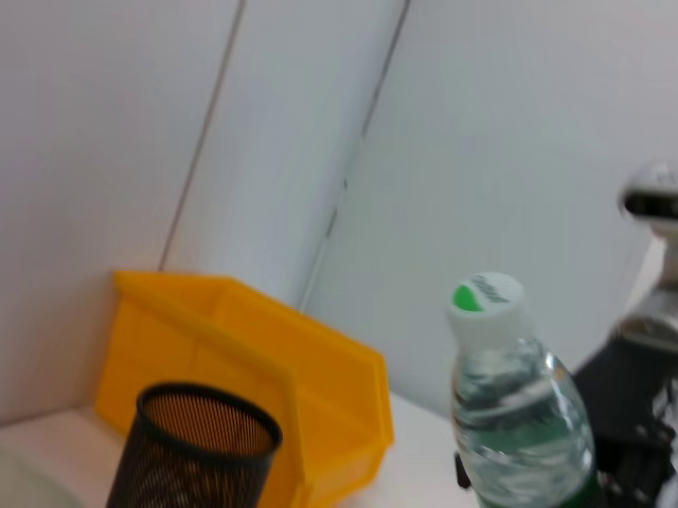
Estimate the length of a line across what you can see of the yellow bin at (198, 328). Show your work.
True size ≈ 23.4 cm
Edge pixels: (115, 326), (380, 461)
Apparent size = √((380 - 115)² + (461 - 326)²) = 297 px
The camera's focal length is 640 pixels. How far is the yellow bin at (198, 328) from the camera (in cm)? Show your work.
Distance = focal length × true size / apparent size = 640 × 23.4 / 297 = 50.4 cm
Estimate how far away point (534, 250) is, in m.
0.82
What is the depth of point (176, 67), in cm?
48.7
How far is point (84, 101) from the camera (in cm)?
42.5
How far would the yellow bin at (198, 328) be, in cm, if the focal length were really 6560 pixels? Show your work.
Distance = focal length × true size / apparent size = 6560 × 23.4 / 297 = 516.8 cm
